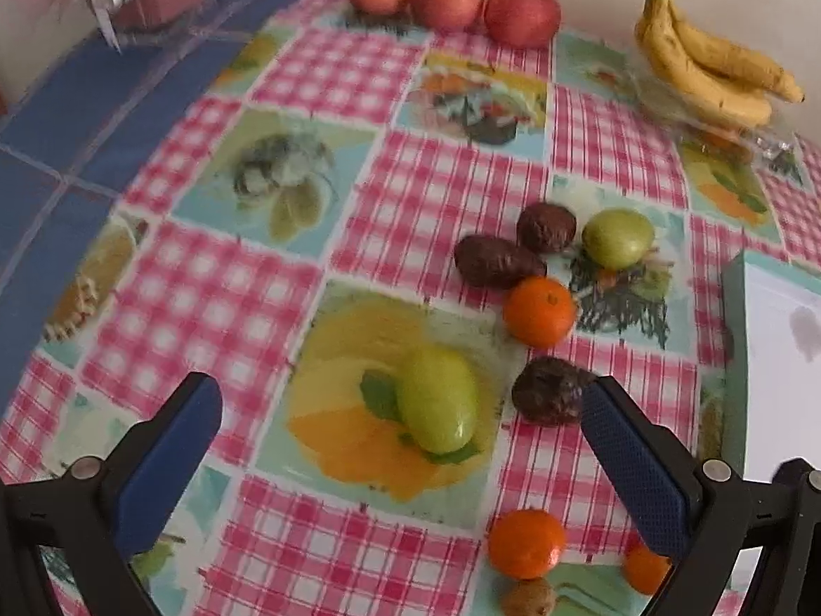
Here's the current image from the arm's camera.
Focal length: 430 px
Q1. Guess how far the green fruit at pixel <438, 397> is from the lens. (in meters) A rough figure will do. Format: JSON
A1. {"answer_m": 0.17}

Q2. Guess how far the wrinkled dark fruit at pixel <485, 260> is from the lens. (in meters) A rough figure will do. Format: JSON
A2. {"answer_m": 0.21}

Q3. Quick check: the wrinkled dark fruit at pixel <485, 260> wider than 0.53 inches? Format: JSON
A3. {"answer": true}

